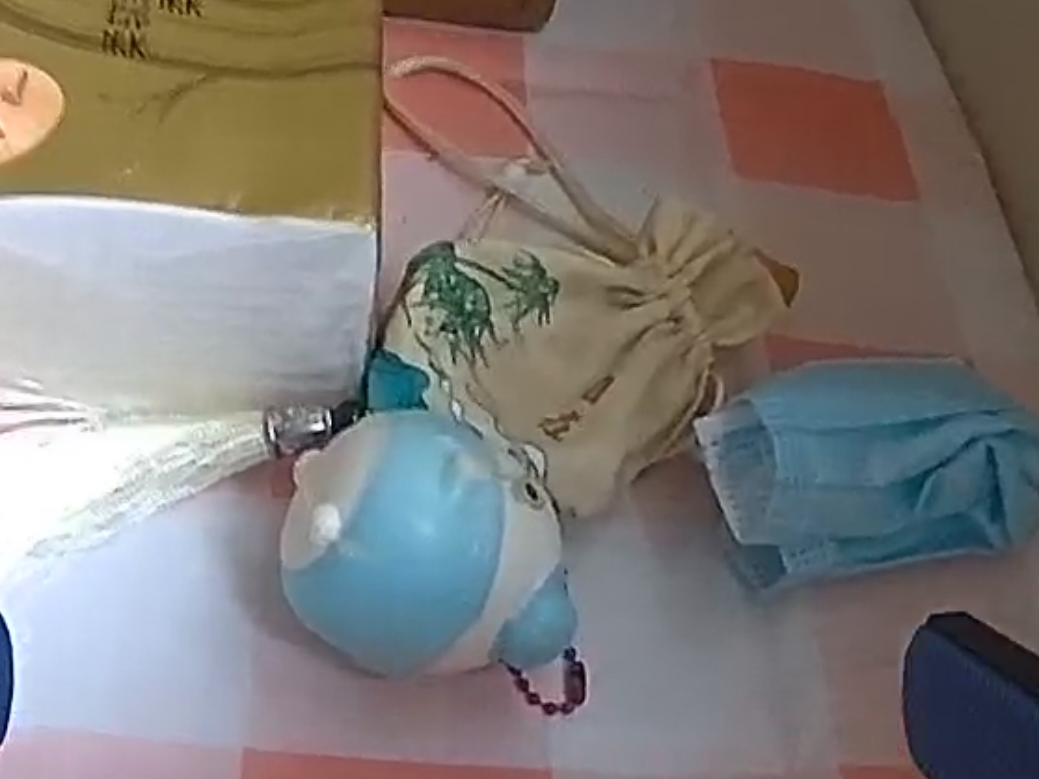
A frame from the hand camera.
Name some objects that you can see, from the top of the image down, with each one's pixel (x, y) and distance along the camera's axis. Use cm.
- beige drawstring pouch: [589, 343]; 29.3 cm
- blue round toy: [412, 543]; 22.7 cm

